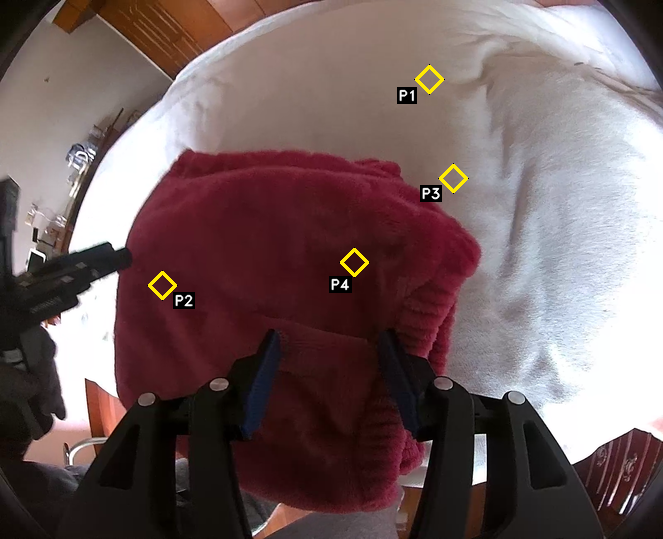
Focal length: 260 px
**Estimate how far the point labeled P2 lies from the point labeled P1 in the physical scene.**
Around 36.5 centimetres

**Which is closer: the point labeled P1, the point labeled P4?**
The point labeled P4

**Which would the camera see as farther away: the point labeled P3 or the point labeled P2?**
The point labeled P3

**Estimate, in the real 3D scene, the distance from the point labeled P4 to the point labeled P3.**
Around 15.3 centimetres

